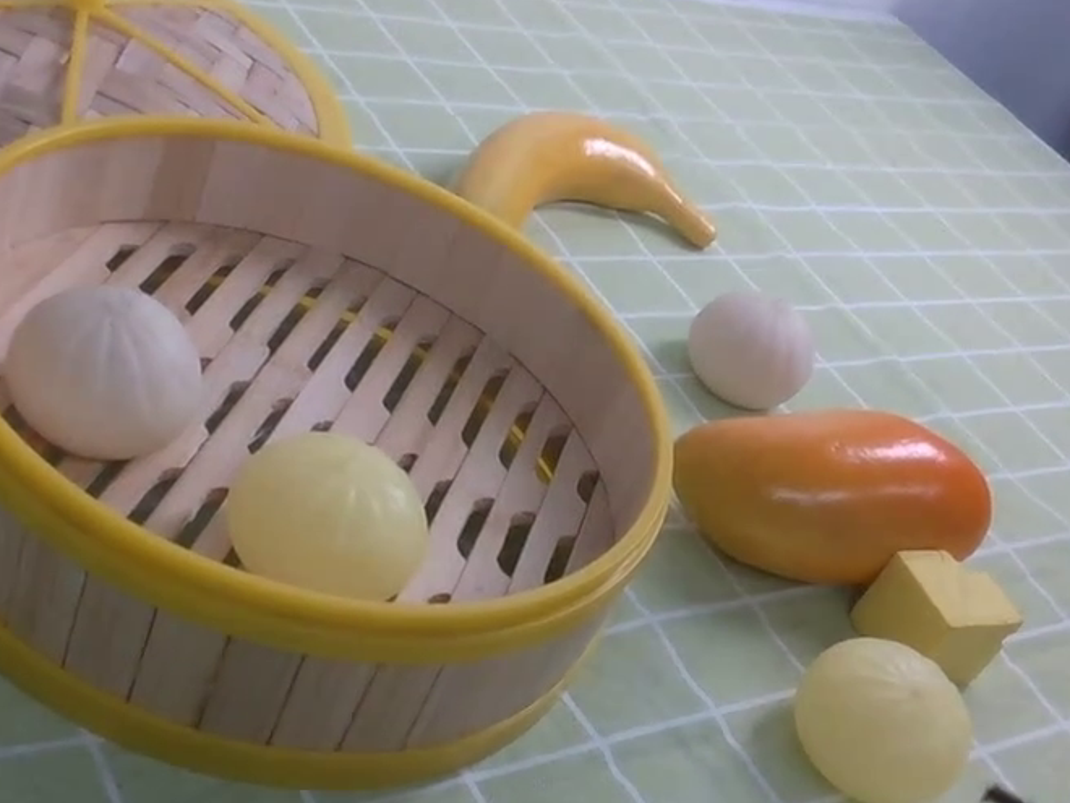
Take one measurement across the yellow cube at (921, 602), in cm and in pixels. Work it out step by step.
Real span ~ 4.8 cm
Edge pixels: (877, 578), (1001, 646)
Apparent span = sqrt((1001 - 877)**2 + (646 - 578)**2) = 141 px
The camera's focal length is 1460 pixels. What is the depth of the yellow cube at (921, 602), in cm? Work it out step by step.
Distance = focal length * real span / apparent span = 1460 * 4.8 / 141 = 49.7 cm
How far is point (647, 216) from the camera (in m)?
0.722
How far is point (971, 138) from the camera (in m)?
0.995
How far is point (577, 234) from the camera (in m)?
0.682
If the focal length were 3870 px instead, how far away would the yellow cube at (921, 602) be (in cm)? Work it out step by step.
Distance = focal length * real span / apparent span = 3870 * 4.8 / 141 = 131.7 cm
